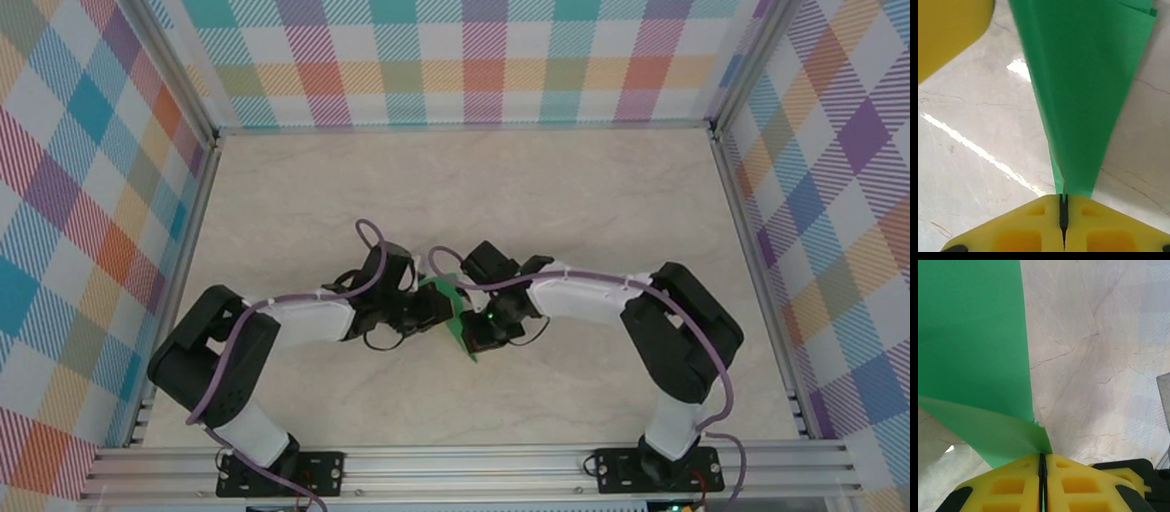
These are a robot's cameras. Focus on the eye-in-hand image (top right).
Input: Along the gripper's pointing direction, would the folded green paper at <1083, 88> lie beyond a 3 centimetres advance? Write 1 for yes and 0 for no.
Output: 0
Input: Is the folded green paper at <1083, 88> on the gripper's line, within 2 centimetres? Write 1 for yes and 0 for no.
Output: 0
